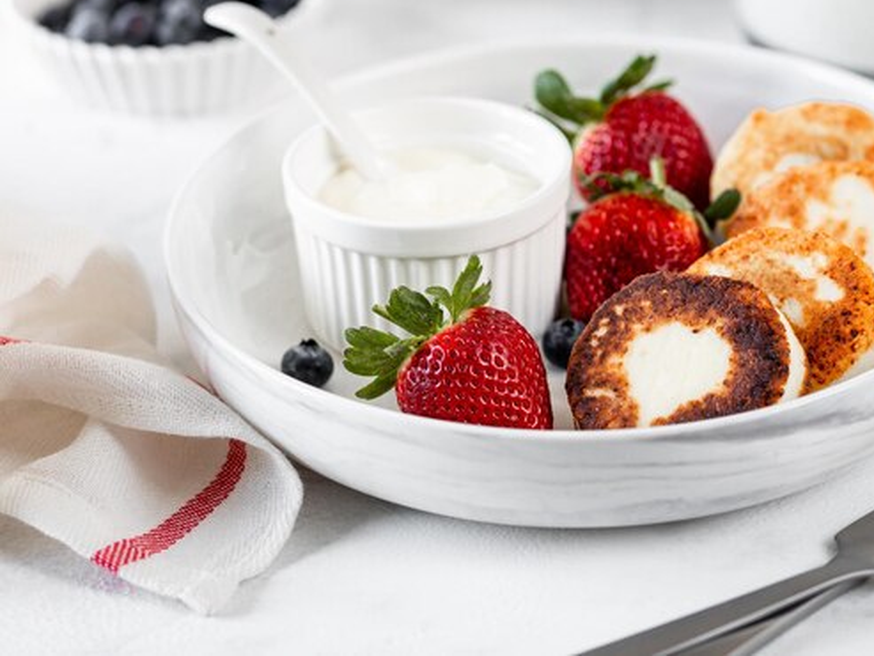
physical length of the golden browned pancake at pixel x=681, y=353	6 centimetres
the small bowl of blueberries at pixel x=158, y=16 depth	93 centimetres
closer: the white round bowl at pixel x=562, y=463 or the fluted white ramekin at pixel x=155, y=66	The white round bowl
